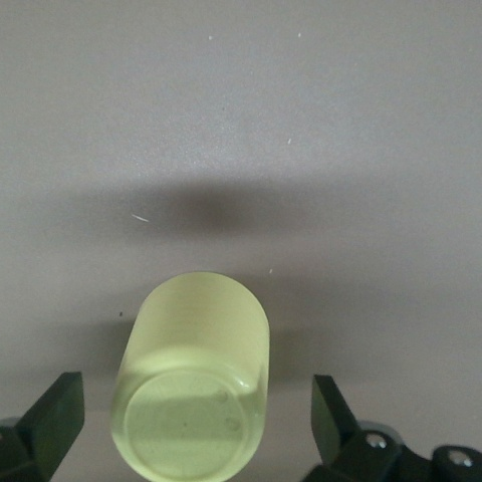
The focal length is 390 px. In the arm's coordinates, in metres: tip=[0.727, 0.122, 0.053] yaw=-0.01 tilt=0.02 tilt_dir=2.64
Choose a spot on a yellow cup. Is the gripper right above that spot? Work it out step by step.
Yellow cup: at (193, 378)
Spot straight below the gripper: (201, 384)
Error right in the image ≈ 0.000 m
Error up in the image ≈ 0.016 m
Image right, in the arm's axes = (cos(yaw), sin(yaw)) = (cos(-0.01), sin(-0.01)) = (1.000, -0.010)
Image up, in the arm's axes = (-sin(yaw), cos(yaw)) = (0.010, 1.000)
Move = error right · image right + error up · image up = 0.000 · (1.000, -0.010) + 0.016 · (0.010, 1.000) = (0.000, 0.016) m
New position = tip + move = (0.727, 0.122) + (0.000, 0.016) = (0.727, 0.138) m
Distance to move = √(0.000² + 0.016²) = 0.016 m
Lined up (within 0.02 m)? 0.016 < 0.02, so yes
